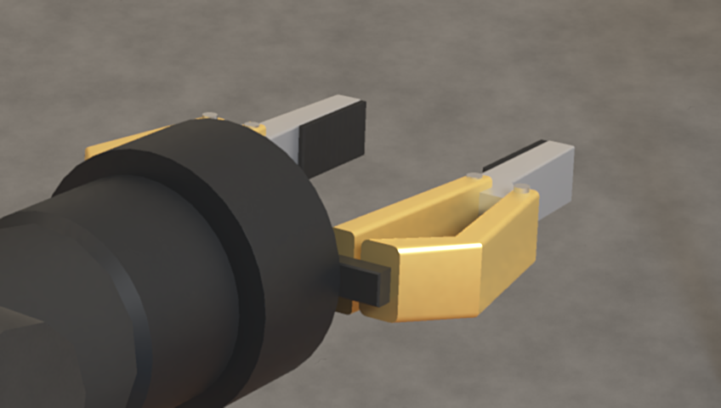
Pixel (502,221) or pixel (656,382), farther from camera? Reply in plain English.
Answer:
Pixel (656,382).
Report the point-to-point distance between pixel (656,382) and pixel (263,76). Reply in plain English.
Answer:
1.9 ft or so.
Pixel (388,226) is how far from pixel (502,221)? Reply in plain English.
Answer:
Somewhere around 0.1 ft.
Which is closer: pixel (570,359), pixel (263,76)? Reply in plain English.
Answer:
The nearer one is pixel (570,359).
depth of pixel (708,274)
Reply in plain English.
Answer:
Its depth is about 7.7 ft.
